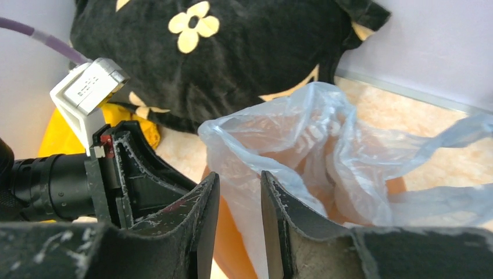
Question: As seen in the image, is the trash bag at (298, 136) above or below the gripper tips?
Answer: The trash bag at (298, 136) appears above the gripper tips in the image.

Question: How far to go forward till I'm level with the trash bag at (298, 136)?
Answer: Around 10.7 centimetres forward.

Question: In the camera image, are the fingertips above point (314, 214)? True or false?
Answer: True.

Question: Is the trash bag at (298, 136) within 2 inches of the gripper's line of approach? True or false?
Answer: False.

